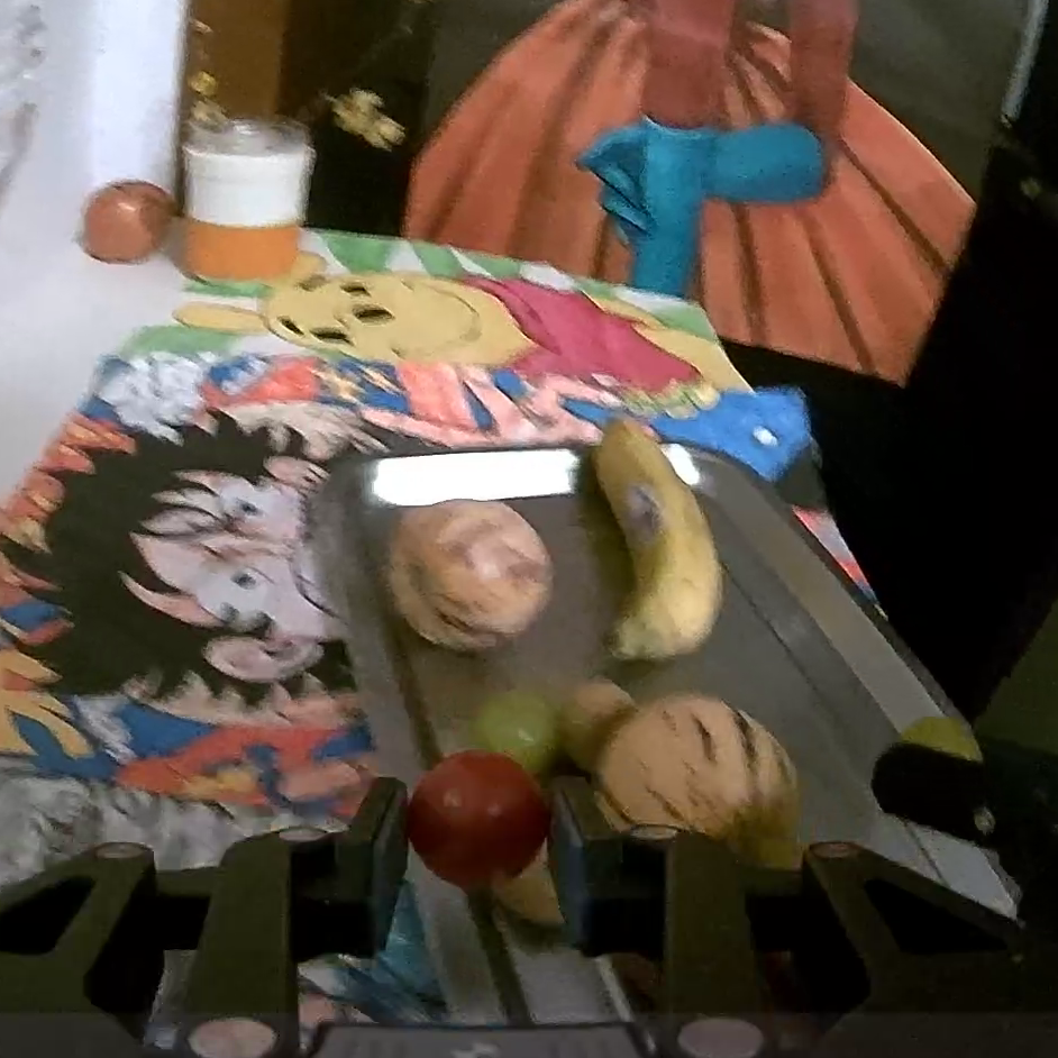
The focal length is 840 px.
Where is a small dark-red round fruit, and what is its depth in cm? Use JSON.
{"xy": [477, 819], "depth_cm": 14.6}
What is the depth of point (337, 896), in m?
0.095
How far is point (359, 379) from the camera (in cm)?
40.6
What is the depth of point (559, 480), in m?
0.374
